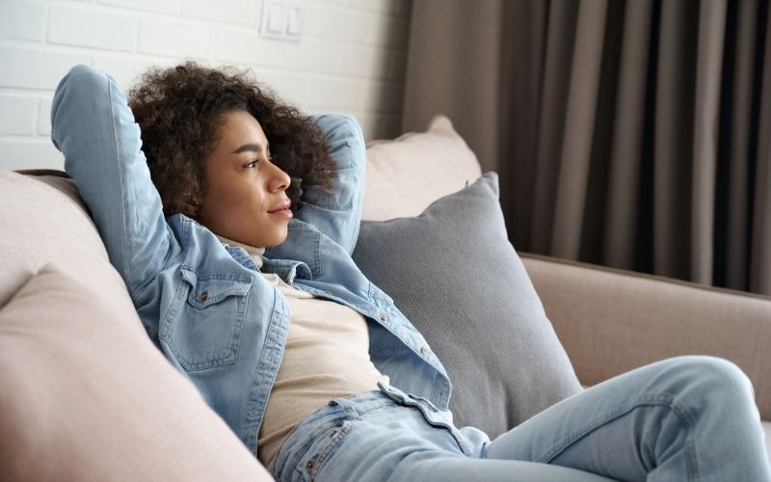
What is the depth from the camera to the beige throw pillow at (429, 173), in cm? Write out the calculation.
Edge pixels: (362, 212), (480, 164)
Actual size parallel to the image plane ≈ 28.0 cm
Size in the image = √((480 - 362)² + (212 - 164)²) = 127 px
Focal length ≈ 990 px
Depth = focal length × actual size / size in the image = 990 × 28.0 / 127 = 218.3 cm
